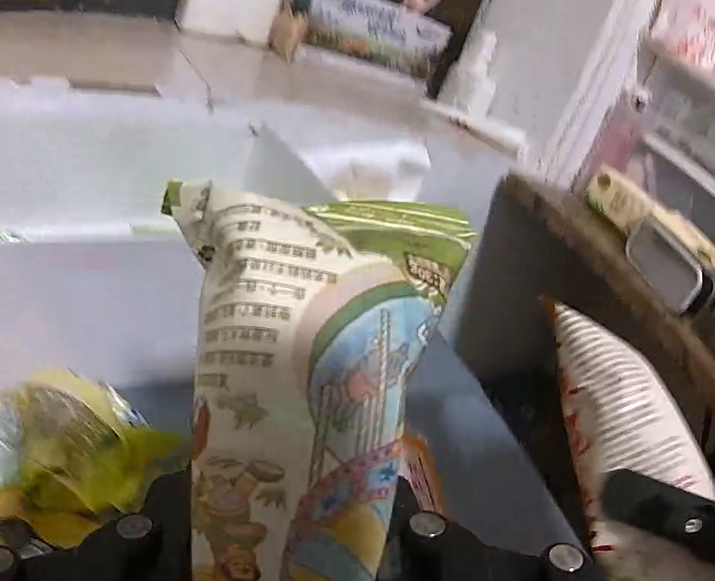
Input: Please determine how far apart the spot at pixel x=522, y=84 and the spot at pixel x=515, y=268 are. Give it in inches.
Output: 14.0 inches.
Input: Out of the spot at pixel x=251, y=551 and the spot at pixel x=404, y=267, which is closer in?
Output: The spot at pixel x=251, y=551.
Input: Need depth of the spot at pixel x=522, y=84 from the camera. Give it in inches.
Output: 29.2 inches.
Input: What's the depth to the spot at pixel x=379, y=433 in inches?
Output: 3.1 inches.
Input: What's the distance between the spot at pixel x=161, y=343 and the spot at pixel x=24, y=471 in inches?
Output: 4.7 inches.
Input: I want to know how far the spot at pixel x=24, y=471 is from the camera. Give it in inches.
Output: 6.2 inches.
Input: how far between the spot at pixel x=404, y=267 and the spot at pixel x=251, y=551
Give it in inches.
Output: 2.5 inches.
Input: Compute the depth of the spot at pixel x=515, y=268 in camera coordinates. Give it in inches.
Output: 35.4 inches.
